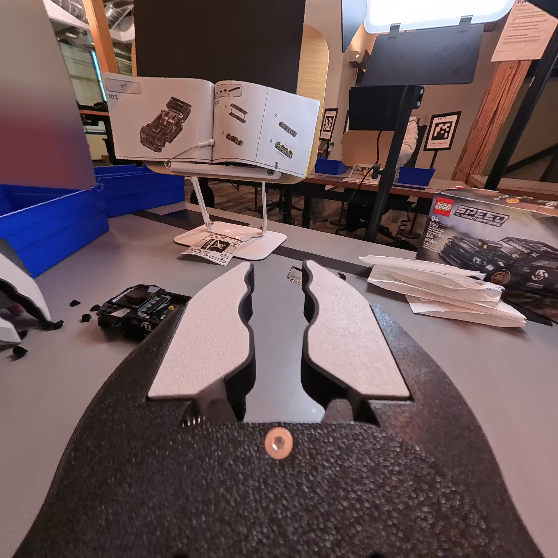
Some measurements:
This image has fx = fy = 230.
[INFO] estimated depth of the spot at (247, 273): 12 centimeters
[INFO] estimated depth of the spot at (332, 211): 351 centimeters
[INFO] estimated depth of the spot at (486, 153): 192 centimeters
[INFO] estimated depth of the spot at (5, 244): 27 centimeters
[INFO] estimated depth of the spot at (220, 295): 10 centimeters
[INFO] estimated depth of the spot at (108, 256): 44 centimeters
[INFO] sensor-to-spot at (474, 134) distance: 193 centimeters
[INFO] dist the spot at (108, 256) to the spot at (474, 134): 269 centimeters
